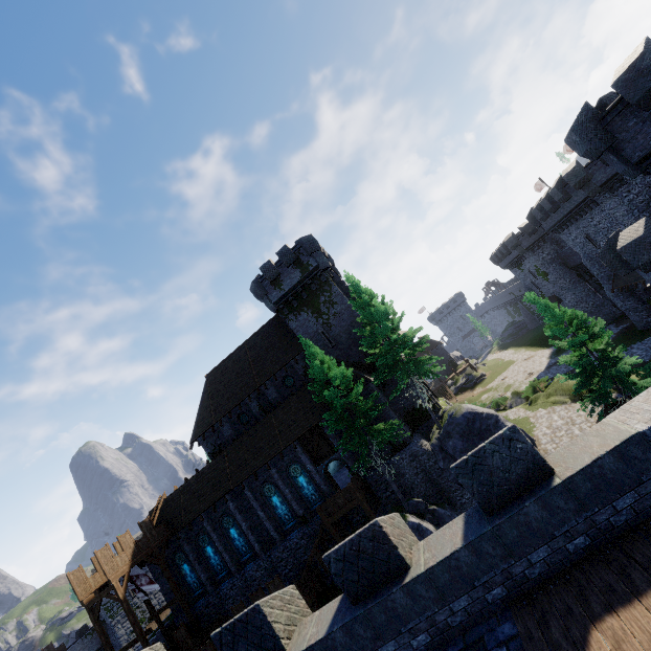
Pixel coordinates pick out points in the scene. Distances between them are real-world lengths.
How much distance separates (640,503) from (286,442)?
25693 millimetres

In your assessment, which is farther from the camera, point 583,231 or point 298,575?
point 583,231

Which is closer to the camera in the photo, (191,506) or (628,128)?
(628,128)

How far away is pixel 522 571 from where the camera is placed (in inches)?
209

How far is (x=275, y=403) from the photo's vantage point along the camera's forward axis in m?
32.1

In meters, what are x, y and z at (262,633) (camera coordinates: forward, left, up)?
(6.59, 1.24, -6.02)

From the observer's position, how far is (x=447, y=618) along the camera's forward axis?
18.2ft

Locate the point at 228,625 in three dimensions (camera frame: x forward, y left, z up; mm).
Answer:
(6779, 1942, -6017)

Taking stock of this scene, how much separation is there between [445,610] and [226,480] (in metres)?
28.1

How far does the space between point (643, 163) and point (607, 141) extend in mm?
1787

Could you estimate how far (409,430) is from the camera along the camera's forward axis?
1103 inches

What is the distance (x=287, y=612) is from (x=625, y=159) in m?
21.3

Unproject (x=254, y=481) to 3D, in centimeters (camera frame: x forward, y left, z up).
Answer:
(2919, 613, -1358)

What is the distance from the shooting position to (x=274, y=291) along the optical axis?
32316 mm

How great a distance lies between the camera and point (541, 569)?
17.2 feet

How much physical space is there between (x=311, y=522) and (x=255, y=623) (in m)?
23.2

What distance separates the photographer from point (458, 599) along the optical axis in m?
5.51

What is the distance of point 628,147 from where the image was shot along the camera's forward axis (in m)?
14.8

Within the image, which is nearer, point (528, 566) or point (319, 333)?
point (528, 566)

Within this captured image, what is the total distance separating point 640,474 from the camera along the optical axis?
498 centimetres

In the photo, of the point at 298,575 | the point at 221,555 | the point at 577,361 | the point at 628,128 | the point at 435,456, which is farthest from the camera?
the point at 221,555

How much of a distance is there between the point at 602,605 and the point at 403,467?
894 inches

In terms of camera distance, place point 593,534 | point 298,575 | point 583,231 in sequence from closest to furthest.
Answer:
point 593,534
point 298,575
point 583,231
